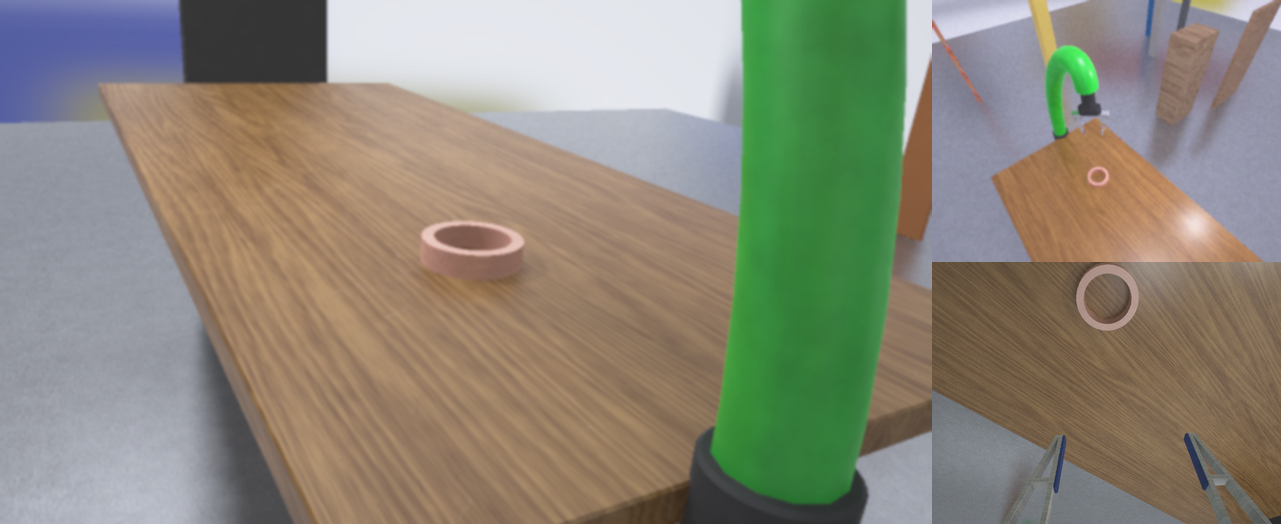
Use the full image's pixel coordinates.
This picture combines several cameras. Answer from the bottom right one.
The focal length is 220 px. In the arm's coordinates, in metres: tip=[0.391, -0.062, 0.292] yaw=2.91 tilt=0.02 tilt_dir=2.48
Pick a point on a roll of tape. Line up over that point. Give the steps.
Roll of tape: at (1124, 314)
Where the gripper would land: (1106, 290)
Offset right in the picture ~ 0.030 m
Offset up in the picture ~ -0.033 m
Picture right, in the arm's axes = (cos(yaw), sin(yaw)) = (cos(2.91), sin(2.91)) = (-0.973, 0.230)
Picture up, in the arm's axes = (-sin(yaw), cos(yaw)) = (-0.230, -0.973)
Move = offset right * picture right + offset up * picture up = 0.030 * (-0.973, 0.230) + (-0.033) * (-0.230, -0.973) = (-0.022, 0.039) m
Goal = tip + move = (0.391, -0.062) + (-0.022, 0.039) = (0.369, -0.023) m
Distance to move = sqrt((-0.022)**2 + 0.039**2) = 0.045 m
Lined up to begin with (within 0.02 m)? 0.045 >= 0.02, so no
